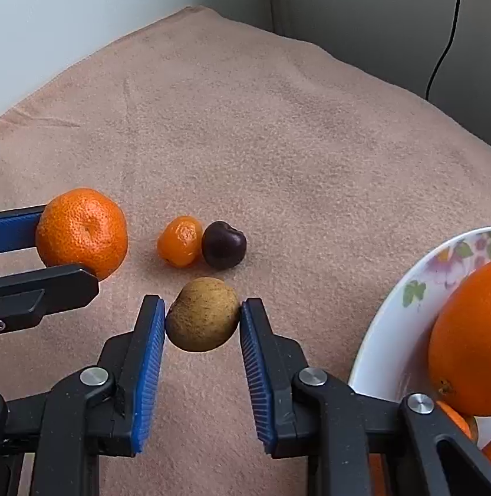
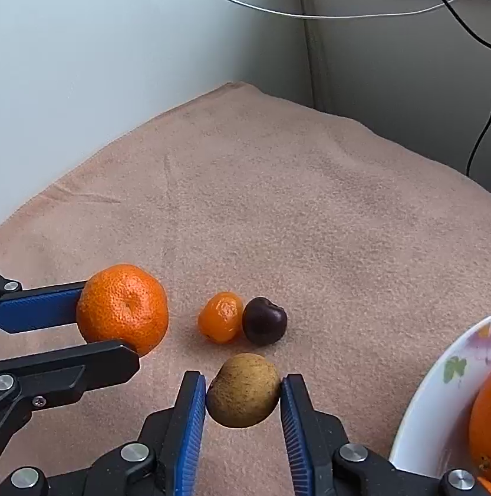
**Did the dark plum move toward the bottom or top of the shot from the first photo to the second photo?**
bottom

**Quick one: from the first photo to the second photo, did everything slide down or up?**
down

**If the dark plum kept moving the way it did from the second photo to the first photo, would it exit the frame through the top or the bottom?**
the top

